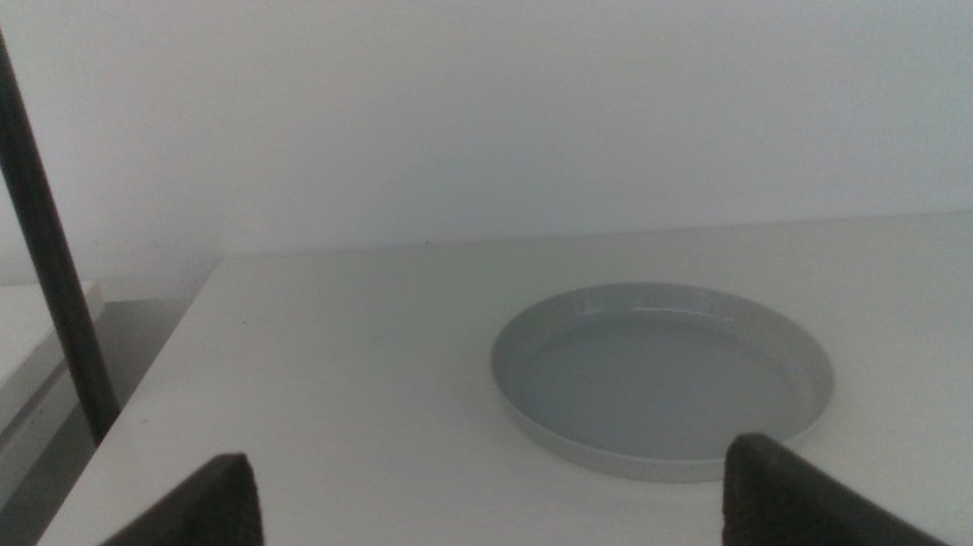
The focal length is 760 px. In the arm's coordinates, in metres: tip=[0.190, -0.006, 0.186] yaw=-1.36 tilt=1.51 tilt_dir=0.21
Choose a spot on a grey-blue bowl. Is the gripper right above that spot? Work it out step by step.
Grey-blue bowl: at (658, 374)
Where the gripper would land: below the image
Gap right in the image ≈ 0.099 m
Gap up in the image ≈ 0.292 m
Image right, in the arm's axes = (cos(yaw), sin(yaw)) = (cos(-1.36), sin(-1.36)) = (0.209, -0.978)
Image up, in the arm's axes = (-sin(yaw), cos(yaw)) = (0.978, 0.209)
Move = gap right × image right + gap up × image up = 0.099 × (0.209, -0.978) + 0.292 × (0.978, 0.209) = (0.306, -0.036) m
Target = tip + move = (0.190, -0.006) + (0.306, -0.036) = (0.496, -0.042) m
Length of the move = √(0.306² + (-0.036)²) = 0.308 m
Lined up (within 0.02 m)? 0.308 ≥ 0.02, so no
